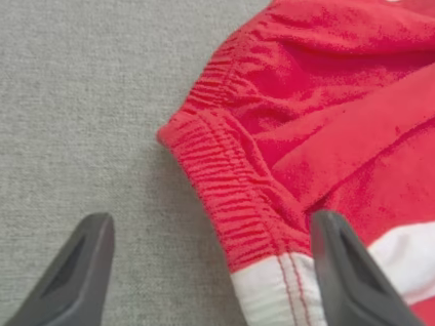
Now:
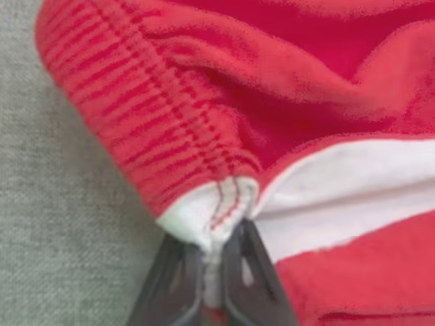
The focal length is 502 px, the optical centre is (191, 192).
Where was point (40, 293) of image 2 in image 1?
[114, 312]
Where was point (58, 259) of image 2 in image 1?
[125, 290]
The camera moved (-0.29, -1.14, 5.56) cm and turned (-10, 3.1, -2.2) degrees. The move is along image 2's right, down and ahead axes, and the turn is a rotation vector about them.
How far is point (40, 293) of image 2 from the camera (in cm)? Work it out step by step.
Match in image 1: (114, 312)
Lens distortion: small
Without the rotation = (114, 312) rotated by (10, -3.1, 2.2) degrees = (85, 219)
Parallax in y = 219 − 293 = -74 px
Pixels from centre = 219 − 192 = 27 px
Depth = (focal length × move down − pixels from centre × move ahead) ÷ parallax = (502 × (-1.14) − 27 × 5.56) ÷ (-74) = (-572.28 − 150.12) ÷ (-74) = -722.4 ÷ (-74) = 9.8 cm
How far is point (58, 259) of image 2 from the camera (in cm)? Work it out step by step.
Match in image 1: (125, 290)
Lens distortion: small
Without the rotation = (125, 290) rotated by (10, -3.1, 2.2) degrees = (97, 199)
Parallax in y = 199 − 259 = -60 px
Pixels from centre = 199 − 192 = 7 px
Depth = (focal length × move down − pixels from centre × move ahead) ÷ parallax = (502 × (-1.14) − 7 × 5.56) ÷ (-60) = (-572.28 − 38.92) ÷ (-60) = -611.2 ÷ (-60) = 10.2 cm
